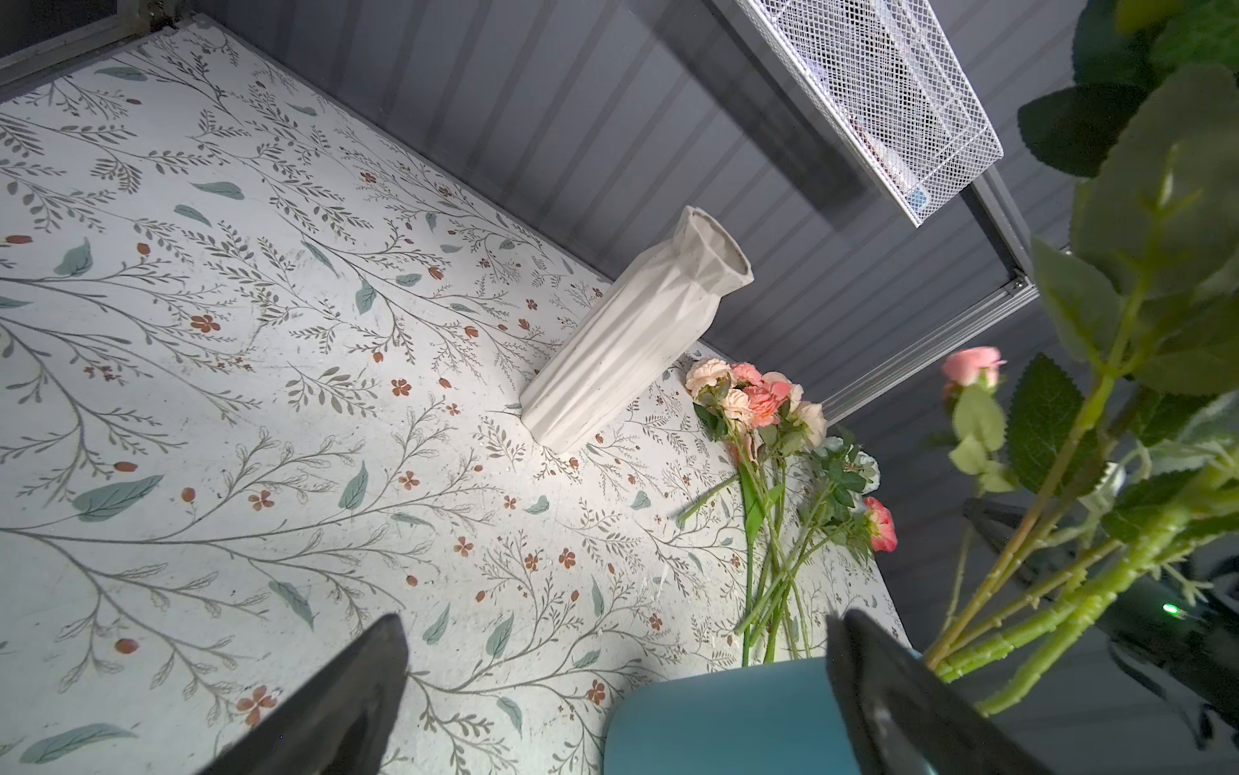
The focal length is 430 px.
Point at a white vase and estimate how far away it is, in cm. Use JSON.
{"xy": [655, 310], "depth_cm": 32.6}
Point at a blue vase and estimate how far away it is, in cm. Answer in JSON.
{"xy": [755, 719], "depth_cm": 23.9}
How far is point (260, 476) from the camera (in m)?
0.272
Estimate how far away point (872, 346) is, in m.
0.898
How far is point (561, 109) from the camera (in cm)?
56.6
